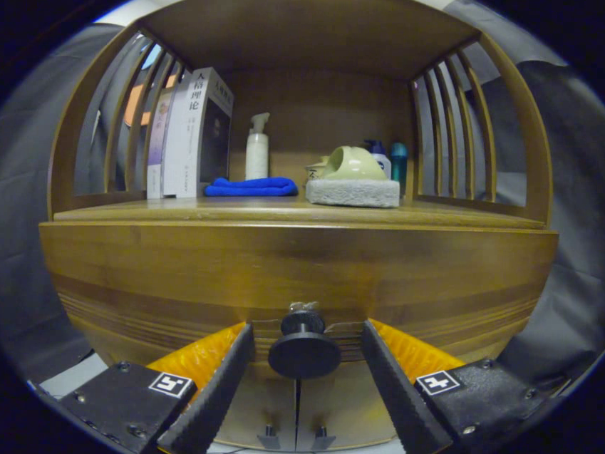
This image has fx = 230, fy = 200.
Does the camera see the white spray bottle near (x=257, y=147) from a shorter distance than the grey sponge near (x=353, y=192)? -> Nope
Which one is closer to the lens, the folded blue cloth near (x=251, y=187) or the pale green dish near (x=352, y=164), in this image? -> pale green dish
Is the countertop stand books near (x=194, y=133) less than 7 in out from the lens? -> Nope
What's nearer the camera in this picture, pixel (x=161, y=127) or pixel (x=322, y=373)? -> pixel (x=322, y=373)
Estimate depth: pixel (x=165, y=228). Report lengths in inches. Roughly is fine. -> 5
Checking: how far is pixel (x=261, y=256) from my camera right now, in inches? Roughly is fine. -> 5
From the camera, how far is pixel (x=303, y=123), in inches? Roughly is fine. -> 18
